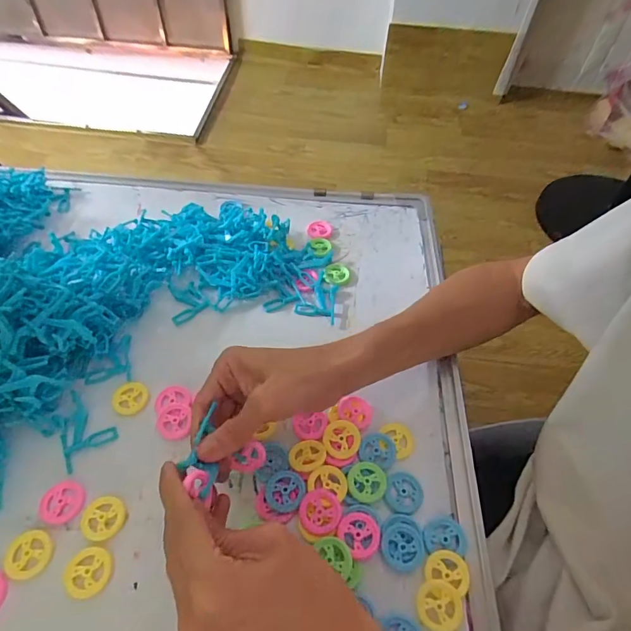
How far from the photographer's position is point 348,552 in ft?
0.978

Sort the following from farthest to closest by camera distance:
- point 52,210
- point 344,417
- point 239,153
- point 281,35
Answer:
point 281,35 → point 239,153 → point 52,210 → point 344,417

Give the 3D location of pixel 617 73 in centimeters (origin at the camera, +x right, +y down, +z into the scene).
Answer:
(120.8, -97.1, 172.6)

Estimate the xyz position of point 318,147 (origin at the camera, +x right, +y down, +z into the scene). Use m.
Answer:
(0.012, -0.599, 1.539)

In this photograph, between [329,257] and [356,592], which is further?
[329,257]

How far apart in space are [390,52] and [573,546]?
5.928 ft

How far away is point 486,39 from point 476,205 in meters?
0.764

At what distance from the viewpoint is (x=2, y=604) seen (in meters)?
0.278

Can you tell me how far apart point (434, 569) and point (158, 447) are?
0.735 ft

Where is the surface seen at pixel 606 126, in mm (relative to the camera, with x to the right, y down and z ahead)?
(1052, -684, 1558)

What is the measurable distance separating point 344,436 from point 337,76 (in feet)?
5.744

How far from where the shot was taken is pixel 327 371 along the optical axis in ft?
1.007

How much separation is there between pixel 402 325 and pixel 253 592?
217mm

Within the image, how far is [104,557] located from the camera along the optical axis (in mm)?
297

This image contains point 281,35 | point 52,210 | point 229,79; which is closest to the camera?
point 52,210

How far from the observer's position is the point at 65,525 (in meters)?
0.310

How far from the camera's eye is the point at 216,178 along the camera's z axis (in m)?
1.450

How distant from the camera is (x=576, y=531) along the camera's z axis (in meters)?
0.343

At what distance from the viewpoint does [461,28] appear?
163.5cm

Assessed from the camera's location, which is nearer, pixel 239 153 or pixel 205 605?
pixel 205 605

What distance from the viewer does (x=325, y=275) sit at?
18.62 inches

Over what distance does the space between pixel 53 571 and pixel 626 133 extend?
6.451 feet

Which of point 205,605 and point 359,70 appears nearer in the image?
point 205,605
